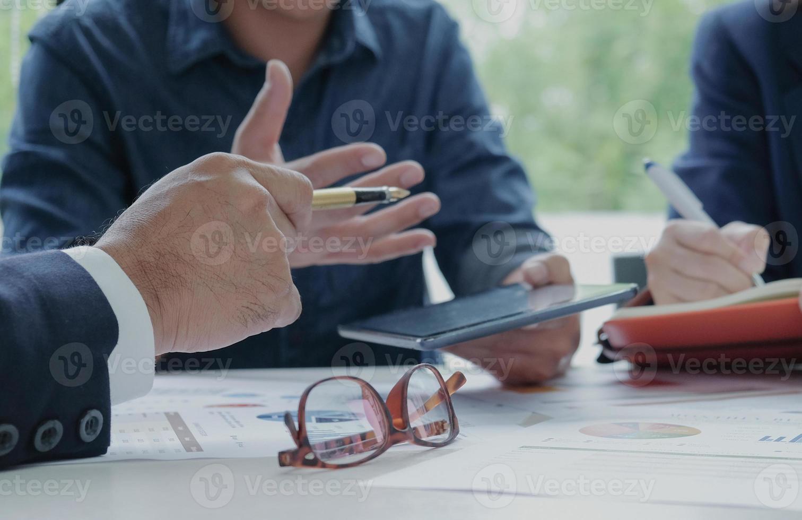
the black tablet len: 0.208 meters
camera range to the gold fountain pen at (355, 197): 0.755 meters
est. distance the black tablet at (482, 315) to the gold fountain pen at (355, 197): 0.120 meters
estimated width of the gold fountain pen at (355, 197): 0.012 meters
the brown eyeglasses observed depth: 0.620 meters
depth at the black tablet: 0.753 meters
